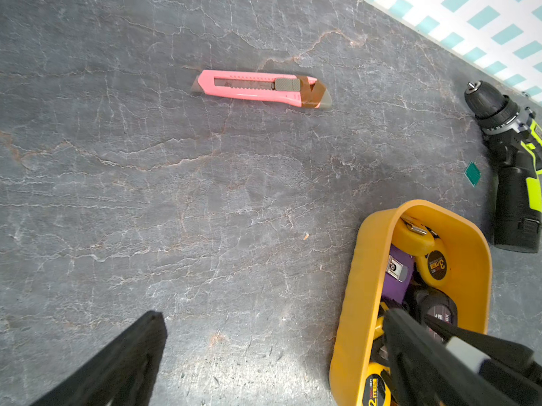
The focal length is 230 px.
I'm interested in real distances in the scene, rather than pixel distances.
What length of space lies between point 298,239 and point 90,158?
0.227 metres

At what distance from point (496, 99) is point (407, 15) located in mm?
192

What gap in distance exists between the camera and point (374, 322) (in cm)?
22.8

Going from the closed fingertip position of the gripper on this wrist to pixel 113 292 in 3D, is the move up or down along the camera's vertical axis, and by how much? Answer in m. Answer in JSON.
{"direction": "down", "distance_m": 0.029}

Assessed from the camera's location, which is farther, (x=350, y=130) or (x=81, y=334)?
(x=350, y=130)

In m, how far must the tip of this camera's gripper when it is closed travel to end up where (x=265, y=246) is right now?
0.162

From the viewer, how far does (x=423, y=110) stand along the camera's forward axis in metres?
0.357

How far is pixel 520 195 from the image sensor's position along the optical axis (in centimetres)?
35.7

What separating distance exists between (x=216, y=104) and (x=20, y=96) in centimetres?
17.2

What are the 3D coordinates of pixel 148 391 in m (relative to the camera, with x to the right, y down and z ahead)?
(-0.048, 0.069, 0.089)

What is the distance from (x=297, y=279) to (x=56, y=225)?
9.46 inches

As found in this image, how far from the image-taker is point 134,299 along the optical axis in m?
0.215

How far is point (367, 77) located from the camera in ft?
1.065

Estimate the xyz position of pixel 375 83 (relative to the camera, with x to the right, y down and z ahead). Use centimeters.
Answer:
(15.2, -16.3, 32.9)

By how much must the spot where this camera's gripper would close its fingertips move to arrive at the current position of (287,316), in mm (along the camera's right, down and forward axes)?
(19, 71, 164)

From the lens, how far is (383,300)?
0.887ft

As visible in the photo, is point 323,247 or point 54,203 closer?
point 54,203

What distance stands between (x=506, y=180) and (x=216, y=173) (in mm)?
458

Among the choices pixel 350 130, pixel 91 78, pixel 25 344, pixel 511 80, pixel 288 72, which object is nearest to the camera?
pixel 25 344

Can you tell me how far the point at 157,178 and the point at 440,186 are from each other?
0.398 m

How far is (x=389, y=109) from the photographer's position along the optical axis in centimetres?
33.4

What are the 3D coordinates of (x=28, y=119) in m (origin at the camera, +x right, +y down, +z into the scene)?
(-0.216, -0.069, 0.198)

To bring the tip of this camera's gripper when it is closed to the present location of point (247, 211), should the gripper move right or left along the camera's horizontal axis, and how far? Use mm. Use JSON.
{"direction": "left", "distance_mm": 25}

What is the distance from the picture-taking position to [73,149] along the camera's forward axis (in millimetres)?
207

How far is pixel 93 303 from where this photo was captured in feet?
0.670

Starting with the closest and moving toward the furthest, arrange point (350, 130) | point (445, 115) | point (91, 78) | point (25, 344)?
1. point (25, 344)
2. point (91, 78)
3. point (350, 130)
4. point (445, 115)
